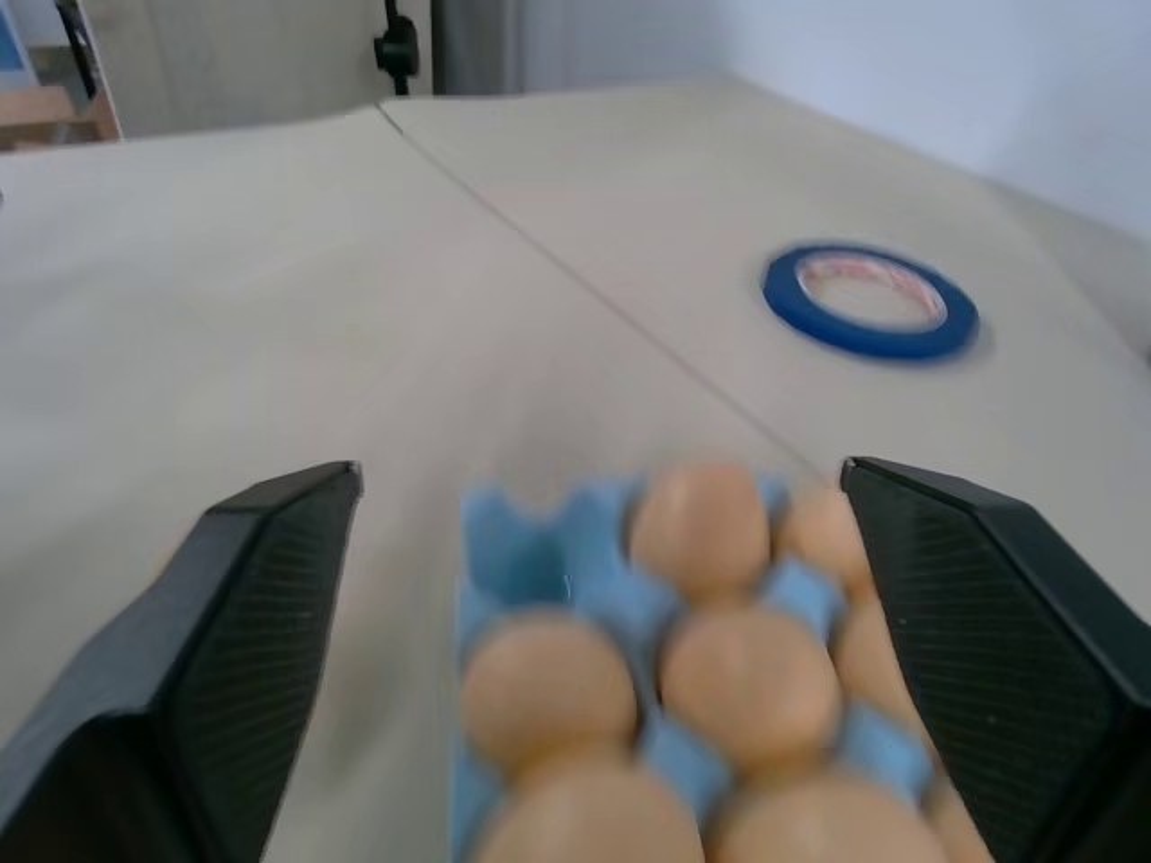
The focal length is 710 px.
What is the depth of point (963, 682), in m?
0.073
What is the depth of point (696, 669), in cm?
17.1
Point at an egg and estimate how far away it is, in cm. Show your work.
Position in the image: (702, 534)
Opposite edges: (630, 533), (768, 533)
Span in pixels = 768 − 630 = 138 px
Actual span ≈ 4.3 cm
Distance from the camera = focal length × actual span ÷ span in pixels = 710 × 4.3 ÷ 138 = 22.1 cm
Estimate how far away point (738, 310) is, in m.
0.406
